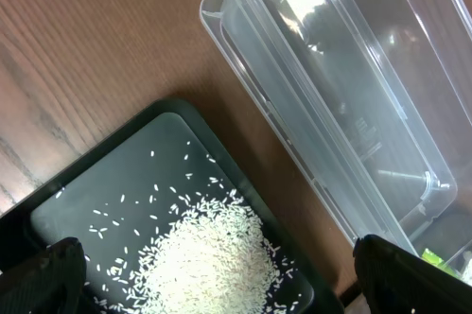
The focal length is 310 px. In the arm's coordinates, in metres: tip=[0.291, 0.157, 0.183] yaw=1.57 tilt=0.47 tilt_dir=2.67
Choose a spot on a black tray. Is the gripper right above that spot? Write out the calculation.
Black tray: at (117, 170)
Where the gripper would land: (168, 172)
Offset right in the image ≈ -0.045 m
Offset up in the image ≈ 0.003 m
Image right, in the arm's axes = (cos(yaw), sin(yaw)) = (cos(1.57), sin(1.57)) = (0.001, 1.000)
Image up, in the arm's axes = (-sin(yaw), cos(yaw)) = (-1.000, 0.001)
Move = offset right × image right + offset up × image up = -0.045 × (0.001, 1.000) + 0.003 × (-1.000, 0.001) = (-0.003, -0.045) m
Target = tip + move = (0.291, 0.157) + (-0.003, -0.045) = (0.288, 0.112) m
Distance to move = √((-0.003)² + (-0.045)²) = 0.045 m
Lined up (within 0.02 m)? 0.045 ≥ 0.02, so no
